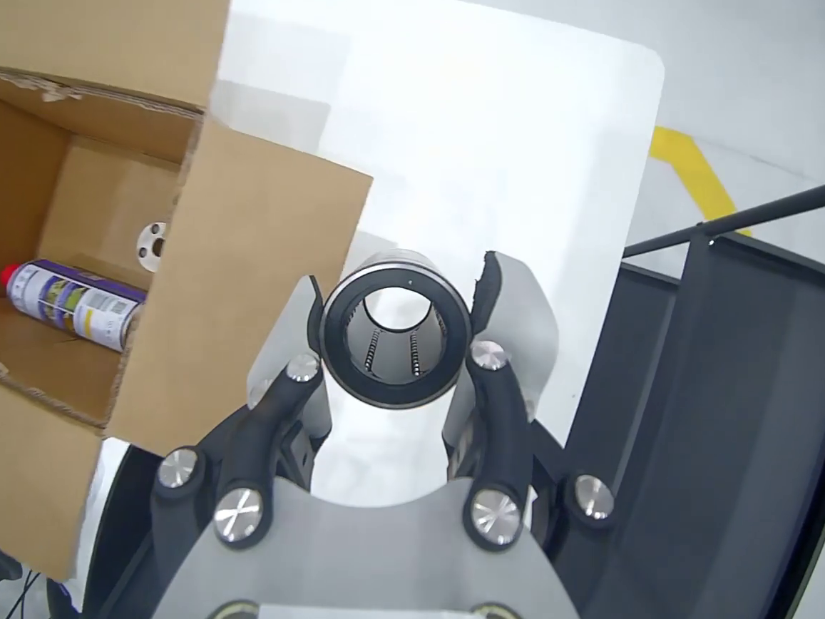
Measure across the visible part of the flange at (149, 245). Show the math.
True size ≈ 5.2 cm
Edges: (145, 269), (154, 222)
Size in pixels = √((154 − 145)² + (269 − 222)²) = 48 px
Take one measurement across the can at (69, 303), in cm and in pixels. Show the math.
True size ≈ 5.8 cm
Edges: (60, 329), (81, 275)
Size in pixels = √((81 − 60)² + (329 − 275)²) = 58 px
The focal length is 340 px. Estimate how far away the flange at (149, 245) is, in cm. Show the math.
Depth = focal length × true size ÷ size in pixels = 340 × 5.2 ÷ 48 = 36.8 cm
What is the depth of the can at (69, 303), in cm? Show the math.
Depth = focal length × true size ÷ size in pixels = 340 × 5.8 ÷ 58 = 34.0 cm
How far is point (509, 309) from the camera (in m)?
0.10
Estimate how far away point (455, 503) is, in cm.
6.0
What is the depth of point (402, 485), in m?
0.36
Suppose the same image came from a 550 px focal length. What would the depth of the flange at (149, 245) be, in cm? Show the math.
Depth = focal length × true size ÷ size in pixels = 550 × 5.2 ÷ 48 = 59.6 cm
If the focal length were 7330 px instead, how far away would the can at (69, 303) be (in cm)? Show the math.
Depth = focal length × true size ÷ size in pixels = 7330 × 5.8 ÷ 58 = 733.0 cm
